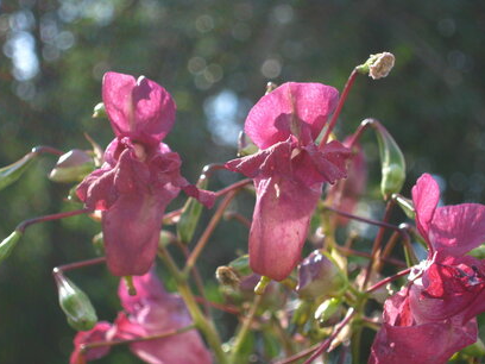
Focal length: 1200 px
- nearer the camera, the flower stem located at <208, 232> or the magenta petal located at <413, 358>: the magenta petal
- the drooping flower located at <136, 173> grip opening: 0.024 meters
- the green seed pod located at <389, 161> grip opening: 0.004 meters
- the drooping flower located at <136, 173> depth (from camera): 0.219 meters
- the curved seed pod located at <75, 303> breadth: 0.006 meters
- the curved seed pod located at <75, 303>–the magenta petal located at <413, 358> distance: 0.066 meters
